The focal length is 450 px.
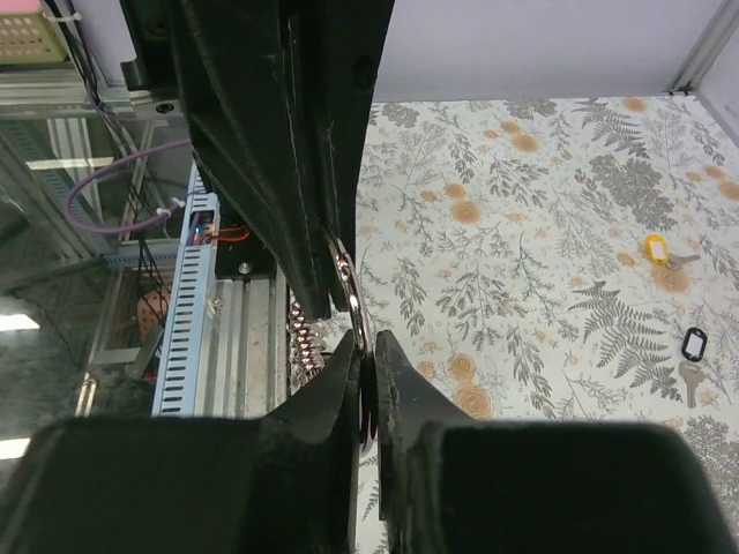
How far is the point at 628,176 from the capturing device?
0.659 m

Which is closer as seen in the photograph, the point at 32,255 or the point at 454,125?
the point at 454,125

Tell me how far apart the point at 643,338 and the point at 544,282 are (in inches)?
4.90

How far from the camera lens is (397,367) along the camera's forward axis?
107mm

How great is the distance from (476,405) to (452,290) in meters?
0.139

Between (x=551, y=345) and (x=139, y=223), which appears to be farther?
(x=139, y=223)

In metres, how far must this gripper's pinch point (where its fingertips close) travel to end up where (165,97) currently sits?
0.107

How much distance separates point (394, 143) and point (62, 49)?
563mm

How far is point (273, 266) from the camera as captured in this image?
53.1 cm

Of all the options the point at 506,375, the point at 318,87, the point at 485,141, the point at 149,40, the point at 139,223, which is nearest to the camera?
the point at 318,87

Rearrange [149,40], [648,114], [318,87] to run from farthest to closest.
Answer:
[648,114] → [149,40] → [318,87]

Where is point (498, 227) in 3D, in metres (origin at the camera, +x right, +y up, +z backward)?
(0.163, 0.071, -0.591)

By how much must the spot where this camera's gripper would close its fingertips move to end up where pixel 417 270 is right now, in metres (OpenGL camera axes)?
(0.053, 0.032, -0.398)

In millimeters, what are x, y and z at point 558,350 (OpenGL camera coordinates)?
(203, -75, -496)

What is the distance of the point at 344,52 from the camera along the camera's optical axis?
112 mm

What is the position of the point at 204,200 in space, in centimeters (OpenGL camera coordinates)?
(-22.3, 10.8, -59.5)

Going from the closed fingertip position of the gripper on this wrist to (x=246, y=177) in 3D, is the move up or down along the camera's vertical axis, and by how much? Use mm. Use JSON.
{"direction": "up", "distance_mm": 52}

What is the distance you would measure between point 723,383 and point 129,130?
0.871 meters

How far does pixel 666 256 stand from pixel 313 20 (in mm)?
610

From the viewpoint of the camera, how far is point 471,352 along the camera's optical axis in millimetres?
489

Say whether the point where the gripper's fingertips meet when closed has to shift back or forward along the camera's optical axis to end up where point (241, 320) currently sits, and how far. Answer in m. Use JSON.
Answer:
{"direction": "forward", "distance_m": 0.350}

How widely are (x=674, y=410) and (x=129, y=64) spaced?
1.782 feet

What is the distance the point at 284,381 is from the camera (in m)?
0.463

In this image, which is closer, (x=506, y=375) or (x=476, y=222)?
(x=506, y=375)

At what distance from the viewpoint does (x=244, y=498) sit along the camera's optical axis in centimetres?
3.1

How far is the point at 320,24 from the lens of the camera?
0.106 meters

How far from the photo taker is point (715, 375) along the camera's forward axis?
0.486 metres
